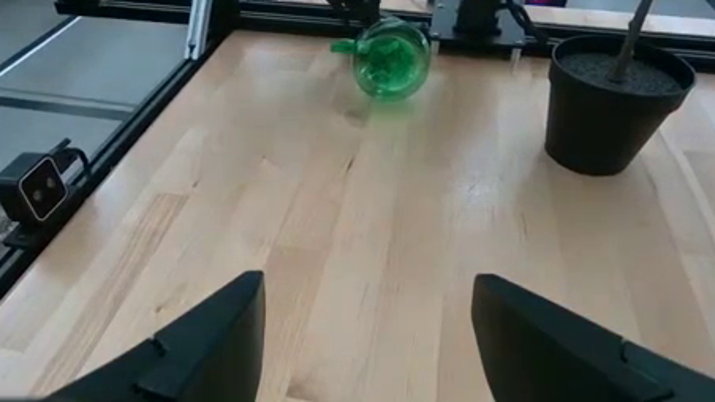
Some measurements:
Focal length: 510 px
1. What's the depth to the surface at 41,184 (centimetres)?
40.4
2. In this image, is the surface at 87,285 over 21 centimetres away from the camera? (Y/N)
Y
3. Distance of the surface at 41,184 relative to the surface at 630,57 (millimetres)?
508
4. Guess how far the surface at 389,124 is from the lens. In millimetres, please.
557
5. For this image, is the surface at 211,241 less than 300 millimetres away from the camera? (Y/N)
N
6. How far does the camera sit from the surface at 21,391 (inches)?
12.0
